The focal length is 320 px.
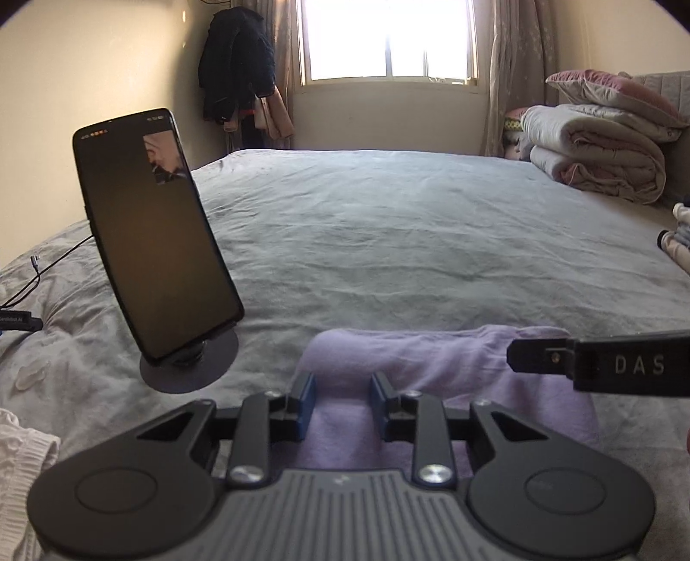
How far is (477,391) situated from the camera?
6.18 inches

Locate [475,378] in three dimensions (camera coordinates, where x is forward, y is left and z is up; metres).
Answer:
(0.162, -0.073, -0.040)

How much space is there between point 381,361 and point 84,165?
0.216m

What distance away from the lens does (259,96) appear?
1905mm

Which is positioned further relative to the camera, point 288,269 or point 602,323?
point 288,269

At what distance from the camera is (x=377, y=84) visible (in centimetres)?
203.2

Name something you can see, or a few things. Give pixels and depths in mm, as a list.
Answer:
- grey bed sheet (410,241): 393 mm
- lilac garment (436,362): 170 mm
- phone (155,233): 171 mm

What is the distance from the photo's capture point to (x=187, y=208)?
0.185 m

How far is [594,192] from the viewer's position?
2.521 feet

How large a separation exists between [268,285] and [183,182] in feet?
0.466

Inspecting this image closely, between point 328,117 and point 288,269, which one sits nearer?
point 288,269

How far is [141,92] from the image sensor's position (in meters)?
1.344

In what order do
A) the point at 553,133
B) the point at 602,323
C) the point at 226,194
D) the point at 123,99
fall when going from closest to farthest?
the point at 602,323, the point at 226,194, the point at 553,133, the point at 123,99

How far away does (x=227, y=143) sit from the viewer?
2.239 m

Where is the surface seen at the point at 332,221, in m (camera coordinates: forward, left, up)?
(0.470, 0.012, 0.122)

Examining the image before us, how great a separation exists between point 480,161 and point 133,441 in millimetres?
1376

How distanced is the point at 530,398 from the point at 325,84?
2.631 metres

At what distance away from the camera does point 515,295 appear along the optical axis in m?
0.280
